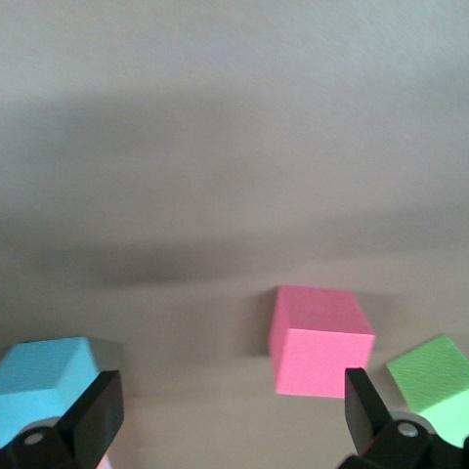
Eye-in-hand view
(1) If a detector's box for the deep pink-red block @ 321,332 landed squarely on the light blue block @ 39,378, is the box displaced to the right or left of where it belongs?
Solution: left
(2) Seen from the wrist camera, if the green cube @ 444,388 were carried over to a box held by the gripper, which way would the green cube @ 444,388 move, right or left?
Solution: left
(3) If the light blue block @ 39,378 were pushed straight toward the deep pink-red block @ 321,332, which way would it move from the camera's view, right or left?
Solution: right
